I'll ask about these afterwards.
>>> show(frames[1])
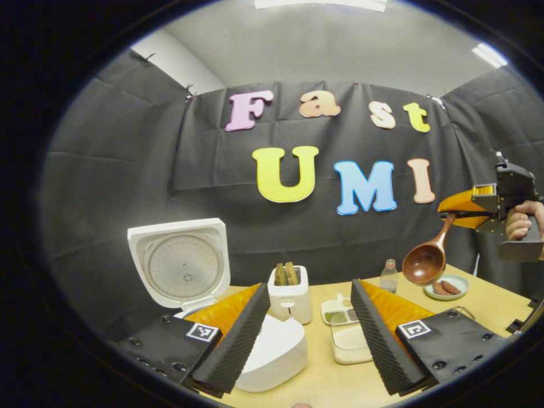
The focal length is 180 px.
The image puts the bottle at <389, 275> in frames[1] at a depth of 43.0 centimeters.
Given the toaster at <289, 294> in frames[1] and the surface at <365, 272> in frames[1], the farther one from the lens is the surface at <365, 272> in frames[1].
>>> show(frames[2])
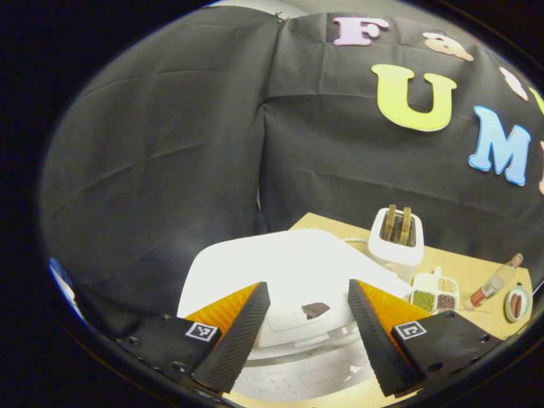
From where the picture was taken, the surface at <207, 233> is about 70.7 centimeters away.
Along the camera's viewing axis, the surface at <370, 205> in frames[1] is 86.4 centimeters out.
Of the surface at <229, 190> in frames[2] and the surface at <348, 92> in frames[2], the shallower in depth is the surface at <348, 92> in frames[2].
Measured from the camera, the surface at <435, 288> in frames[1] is 40.2 centimeters away.
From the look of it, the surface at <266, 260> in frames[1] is 94.3 centimeters from the camera.
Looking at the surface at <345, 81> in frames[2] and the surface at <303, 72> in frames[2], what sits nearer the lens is the surface at <345, 81> in frames[2].
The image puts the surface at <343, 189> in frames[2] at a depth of 65.8 centimeters.
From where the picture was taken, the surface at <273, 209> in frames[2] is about 93.9 centimeters away.
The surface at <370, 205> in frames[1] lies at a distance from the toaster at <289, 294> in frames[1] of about 68.9 centimeters.
